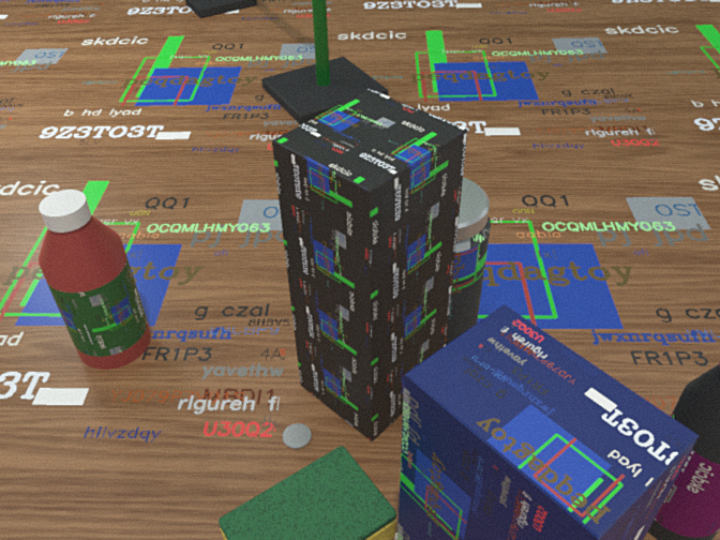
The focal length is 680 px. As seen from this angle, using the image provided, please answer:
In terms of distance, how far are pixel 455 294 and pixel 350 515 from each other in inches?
6.63

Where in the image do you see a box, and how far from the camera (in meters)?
[369,249], 0.348 meters

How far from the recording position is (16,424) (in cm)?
47.4

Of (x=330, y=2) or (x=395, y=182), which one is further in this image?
(x=330, y=2)

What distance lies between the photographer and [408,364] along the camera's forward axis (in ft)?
1.465

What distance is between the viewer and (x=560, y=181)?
2.247 ft

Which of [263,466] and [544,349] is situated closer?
[544,349]

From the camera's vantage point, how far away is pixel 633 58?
0.887 m

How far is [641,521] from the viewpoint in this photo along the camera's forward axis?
285 millimetres

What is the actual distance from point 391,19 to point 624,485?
874 mm

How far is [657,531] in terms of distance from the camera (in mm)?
405

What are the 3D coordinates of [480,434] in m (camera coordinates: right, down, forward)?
(0.047, 0.064, 0.269)

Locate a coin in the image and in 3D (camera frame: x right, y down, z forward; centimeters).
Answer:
(297,436), at (-4.3, 11.3, 46.2)

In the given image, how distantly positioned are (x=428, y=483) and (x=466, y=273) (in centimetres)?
18.1

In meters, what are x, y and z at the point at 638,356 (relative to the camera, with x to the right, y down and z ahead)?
(0.206, 0.064, 0.514)

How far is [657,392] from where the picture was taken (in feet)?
1.604

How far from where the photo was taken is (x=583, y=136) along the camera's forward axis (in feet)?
2.452

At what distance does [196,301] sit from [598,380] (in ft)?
1.196

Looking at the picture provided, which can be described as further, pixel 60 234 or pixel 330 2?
pixel 330 2
